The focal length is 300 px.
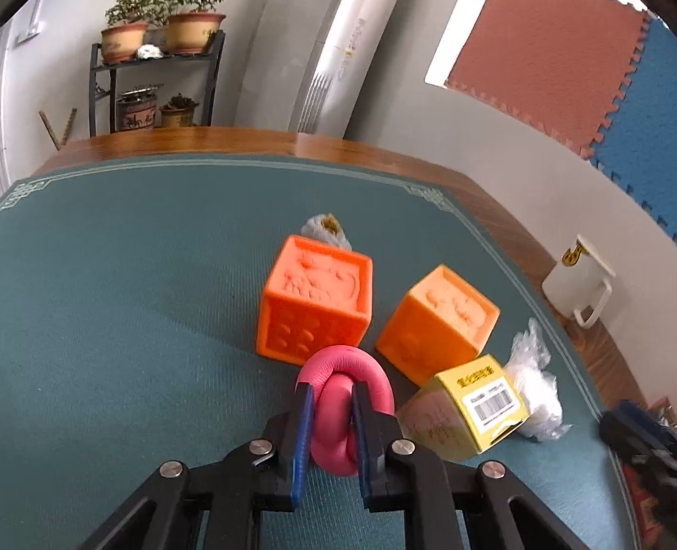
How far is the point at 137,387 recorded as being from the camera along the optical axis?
124 mm

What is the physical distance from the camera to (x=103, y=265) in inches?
7.00

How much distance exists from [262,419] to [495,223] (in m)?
0.526

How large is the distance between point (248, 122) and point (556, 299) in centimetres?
132.8

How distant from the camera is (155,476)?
0.052 meters

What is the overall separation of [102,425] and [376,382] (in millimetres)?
145

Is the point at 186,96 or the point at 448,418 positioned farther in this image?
the point at 186,96

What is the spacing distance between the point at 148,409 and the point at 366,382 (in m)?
0.114

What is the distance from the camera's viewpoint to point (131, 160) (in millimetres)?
322

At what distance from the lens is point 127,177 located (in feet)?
0.931

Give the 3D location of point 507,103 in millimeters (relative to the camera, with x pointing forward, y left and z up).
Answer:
(605, -453, 485)

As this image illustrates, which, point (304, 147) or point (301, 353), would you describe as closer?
point (301, 353)

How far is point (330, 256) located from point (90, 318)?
166mm

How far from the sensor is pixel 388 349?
184mm

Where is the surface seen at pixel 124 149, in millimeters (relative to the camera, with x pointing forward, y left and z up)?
(352, 340, 219)

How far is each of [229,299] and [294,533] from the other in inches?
5.84

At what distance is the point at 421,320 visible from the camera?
161 millimetres

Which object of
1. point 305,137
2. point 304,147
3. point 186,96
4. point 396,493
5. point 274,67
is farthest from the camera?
point 186,96

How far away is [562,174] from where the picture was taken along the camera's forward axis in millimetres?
476

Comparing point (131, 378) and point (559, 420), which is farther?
point (559, 420)

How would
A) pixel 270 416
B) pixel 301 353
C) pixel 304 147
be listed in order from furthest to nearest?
pixel 304 147 → pixel 301 353 → pixel 270 416

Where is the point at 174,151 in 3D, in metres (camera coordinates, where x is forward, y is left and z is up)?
(0.368, 0.243, 0.196)

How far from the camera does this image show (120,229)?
0.213m
